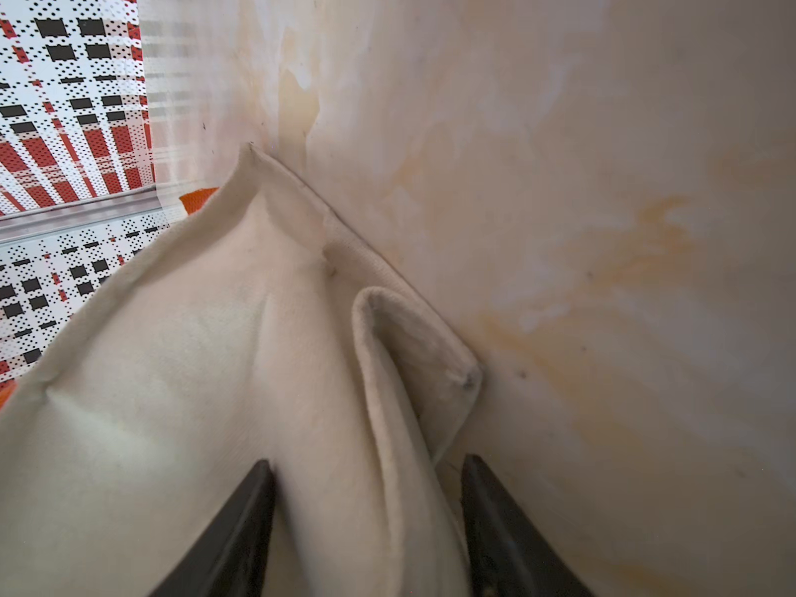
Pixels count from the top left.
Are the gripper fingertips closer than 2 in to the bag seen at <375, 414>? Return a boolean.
True
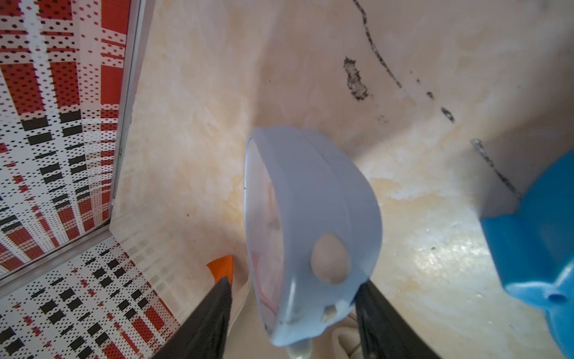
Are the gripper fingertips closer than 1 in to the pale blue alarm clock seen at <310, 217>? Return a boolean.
False
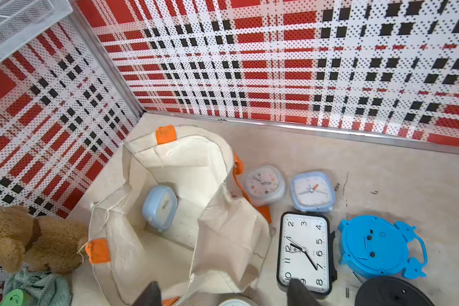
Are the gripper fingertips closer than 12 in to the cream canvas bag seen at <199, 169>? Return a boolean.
False
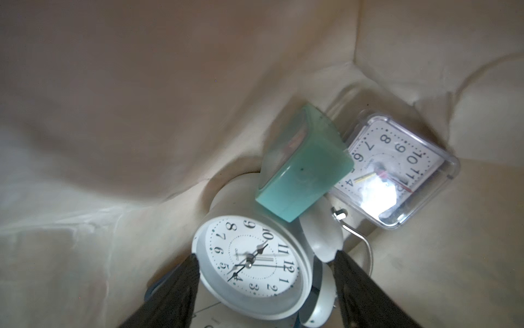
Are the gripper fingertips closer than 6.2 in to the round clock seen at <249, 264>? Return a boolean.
True
